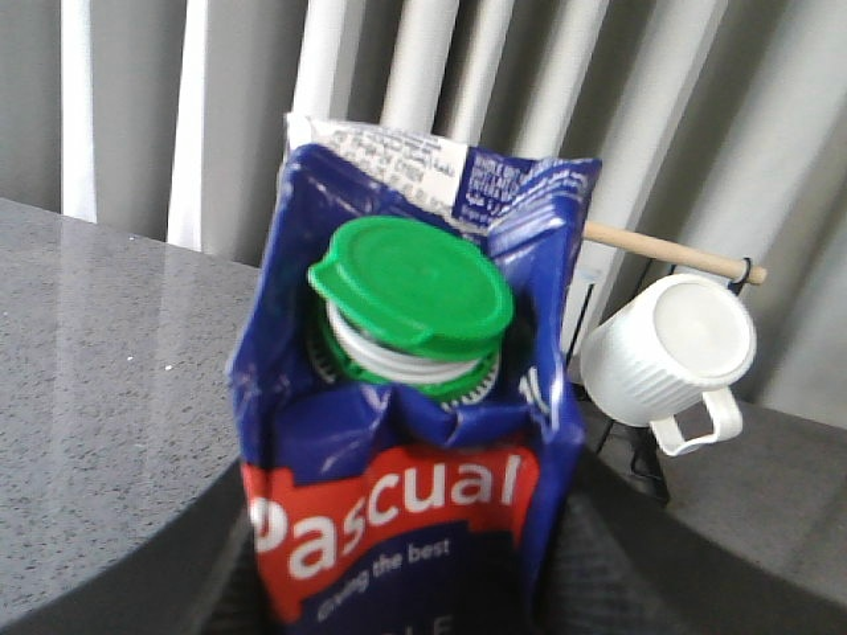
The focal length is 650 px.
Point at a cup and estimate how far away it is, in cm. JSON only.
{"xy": [671, 351], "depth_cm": 39.3}
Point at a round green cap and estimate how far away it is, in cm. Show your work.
Pixel: (418, 287)
Endpoints: (328, 249), (505, 327)
Apparent size = √((505 - 328)² + (327 - 249)²) = 193 px
Actual size ≈ 2.5 cm
Distance = focal length · actual size / apparent size = 650 · 2.5 / 193 = 8.4 cm
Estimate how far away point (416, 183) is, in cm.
10.2
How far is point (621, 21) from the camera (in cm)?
55.1
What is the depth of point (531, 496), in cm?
8.8
